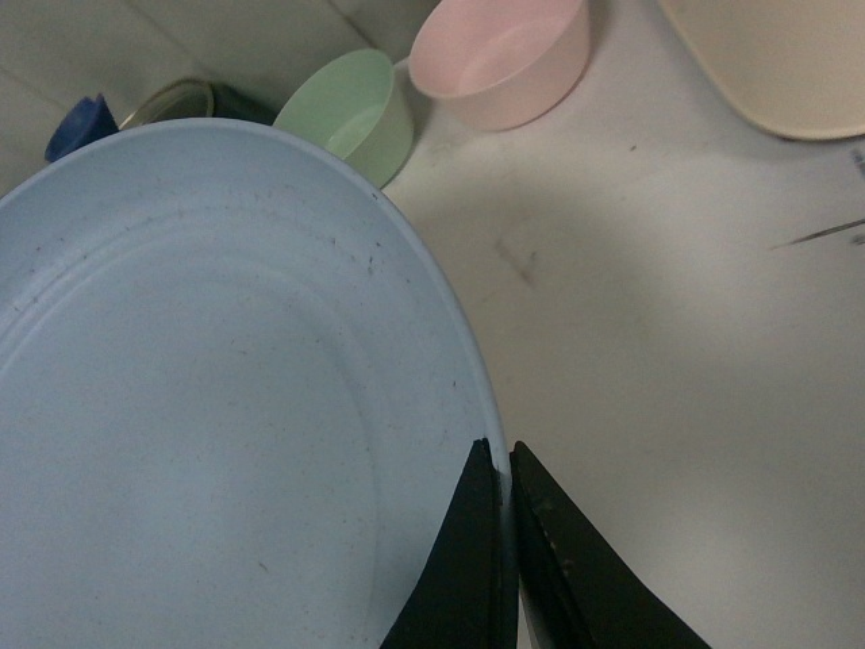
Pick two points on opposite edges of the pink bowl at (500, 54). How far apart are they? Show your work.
True size ≈ 11.4 cm
Edges: (408, 65), (587, 65)
Size in the image = 587 − 408 = 179 px
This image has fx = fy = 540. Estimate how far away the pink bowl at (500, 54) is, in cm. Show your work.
Depth = focal length × true size ÷ size in the image = 540 × 11.4 ÷ 179 = 34.4 cm
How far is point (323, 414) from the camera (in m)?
0.14
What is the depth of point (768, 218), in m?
0.23
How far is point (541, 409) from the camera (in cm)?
25.7
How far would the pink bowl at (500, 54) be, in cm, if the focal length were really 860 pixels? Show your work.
Depth = focal length × true size ÷ size in the image = 860 × 11.4 ÷ 179 = 54.8 cm
